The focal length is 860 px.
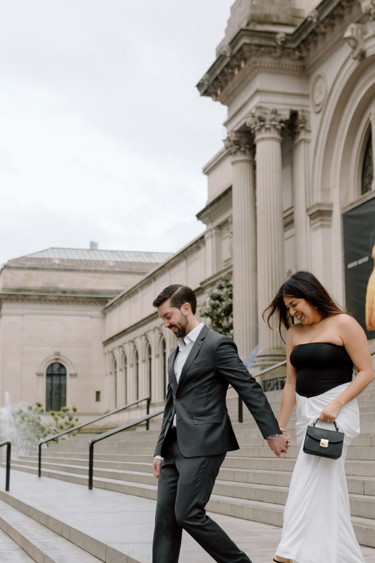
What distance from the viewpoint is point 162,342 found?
161 ft

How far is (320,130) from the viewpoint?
25462 millimetres

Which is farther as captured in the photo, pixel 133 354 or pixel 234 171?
pixel 133 354

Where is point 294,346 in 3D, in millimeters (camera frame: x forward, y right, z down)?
(4692, 579, 354)

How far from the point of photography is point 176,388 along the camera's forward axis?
460 cm

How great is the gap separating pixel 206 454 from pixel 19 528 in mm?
5785

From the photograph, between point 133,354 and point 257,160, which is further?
point 133,354

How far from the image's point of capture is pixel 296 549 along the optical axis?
432 cm

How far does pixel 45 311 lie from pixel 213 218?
89.0ft

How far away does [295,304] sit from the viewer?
4.58 m

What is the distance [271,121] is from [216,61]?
2911mm

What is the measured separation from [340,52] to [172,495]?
21851 millimetres

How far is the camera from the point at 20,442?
3593 centimetres

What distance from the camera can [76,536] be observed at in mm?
7839

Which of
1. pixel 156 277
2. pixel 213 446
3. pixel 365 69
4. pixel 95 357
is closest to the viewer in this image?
pixel 213 446

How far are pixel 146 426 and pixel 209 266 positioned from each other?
21.4 meters

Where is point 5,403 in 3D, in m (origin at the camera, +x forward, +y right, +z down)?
(61.33, -12.98, 8.71)

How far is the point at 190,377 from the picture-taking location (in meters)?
4.54

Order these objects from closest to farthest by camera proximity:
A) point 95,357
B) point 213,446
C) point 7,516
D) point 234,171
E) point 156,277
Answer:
point 213,446 < point 7,516 < point 234,171 < point 156,277 < point 95,357

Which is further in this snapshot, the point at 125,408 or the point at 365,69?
the point at 365,69

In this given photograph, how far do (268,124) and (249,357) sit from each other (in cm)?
697

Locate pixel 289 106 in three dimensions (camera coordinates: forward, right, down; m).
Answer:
(26.17, 3.06, -5.23)

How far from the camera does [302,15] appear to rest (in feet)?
87.8
